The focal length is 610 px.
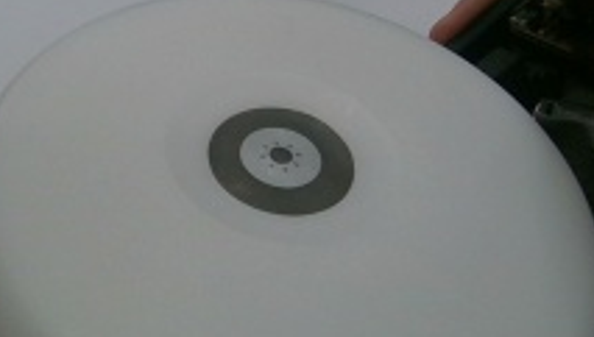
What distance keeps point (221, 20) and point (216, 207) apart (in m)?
0.04

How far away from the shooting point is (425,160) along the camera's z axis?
8.2 centimetres

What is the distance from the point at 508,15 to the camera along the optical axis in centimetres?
19.3

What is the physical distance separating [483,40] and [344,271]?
14.8cm

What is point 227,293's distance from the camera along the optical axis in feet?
0.21

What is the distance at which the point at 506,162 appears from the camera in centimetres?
8.4

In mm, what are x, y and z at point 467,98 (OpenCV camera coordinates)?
(24, -10, 91)

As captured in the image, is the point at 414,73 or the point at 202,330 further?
the point at 414,73

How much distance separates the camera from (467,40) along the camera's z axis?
7.84 inches

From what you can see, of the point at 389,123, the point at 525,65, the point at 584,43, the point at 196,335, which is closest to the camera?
the point at 196,335

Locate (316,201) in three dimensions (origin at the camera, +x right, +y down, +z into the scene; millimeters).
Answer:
(2, 4, 75)

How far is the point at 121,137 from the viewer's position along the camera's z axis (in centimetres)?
7.6

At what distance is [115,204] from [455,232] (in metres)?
0.04

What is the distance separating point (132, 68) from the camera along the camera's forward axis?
0.09 meters

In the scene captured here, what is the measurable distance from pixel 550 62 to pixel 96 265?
0.16 m

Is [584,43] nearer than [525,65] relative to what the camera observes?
Yes

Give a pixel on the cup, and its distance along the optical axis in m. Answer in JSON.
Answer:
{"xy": [277, 246], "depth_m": 0.070}

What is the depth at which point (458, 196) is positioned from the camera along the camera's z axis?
0.08 meters
